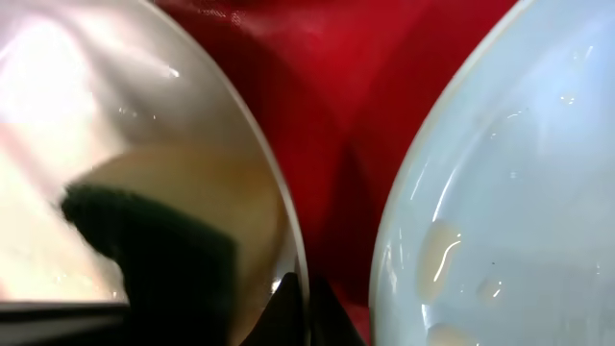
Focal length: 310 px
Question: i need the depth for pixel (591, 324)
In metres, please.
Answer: 0.075 metres

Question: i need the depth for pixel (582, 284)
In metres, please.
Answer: 0.074 metres

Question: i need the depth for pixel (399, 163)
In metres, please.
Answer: 0.087 metres

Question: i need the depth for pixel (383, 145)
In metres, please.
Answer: 0.088 metres

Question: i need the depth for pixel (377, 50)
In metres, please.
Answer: 0.083 metres

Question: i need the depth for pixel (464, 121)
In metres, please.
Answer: 0.074 metres

